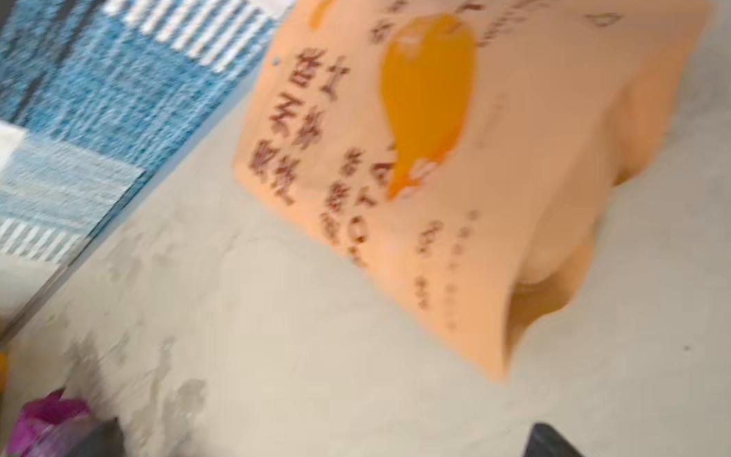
(1) Need depth of point (x=34, y=287) from the camera.
a) 2.7 inches b) 11.1 inches c) 5.5 inches d) 22.6 inches
Solution: d
(2) What's the camera's distance to point (x=720, y=156)?
a) 7.3 inches b) 10.3 inches
Solution: a
(3) Say which is nearer to the lens: point (x=356, y=55) or point (x=492, y=10).
a) point (x=356, y=55) b) point (x=492, y=10)
Solution: b
(4) Find the depth of point (x=45, y=175).
a) 16.8 inches b) 34.3 inches
Solution: a
(5) Which lies at the greater depth: point (x=679, y=21) or point (x=374, y=310)?
a) point (x=679, y=21) b) point (x=374, y=310)
Solution: b
(6) how far away is point (x=34, y=287) from point (x=679, y=21)
a) 78.9 inches b) 15.9 inches c) 46.2 inches d) 27.1 inches
Solution: d
